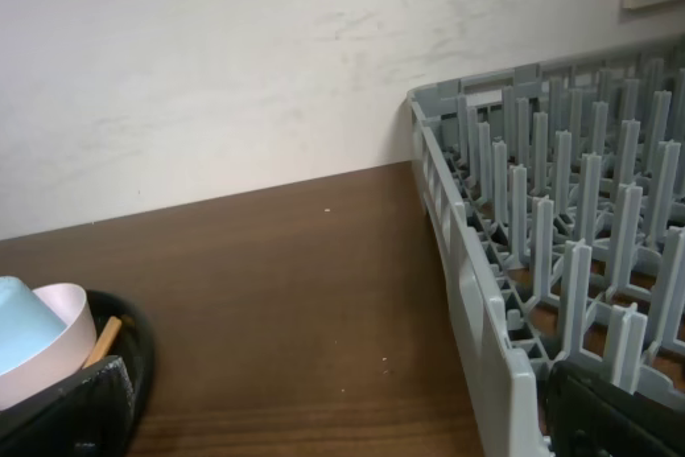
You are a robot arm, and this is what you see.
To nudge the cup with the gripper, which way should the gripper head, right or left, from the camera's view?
left
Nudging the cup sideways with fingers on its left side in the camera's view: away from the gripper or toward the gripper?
toward the gripper
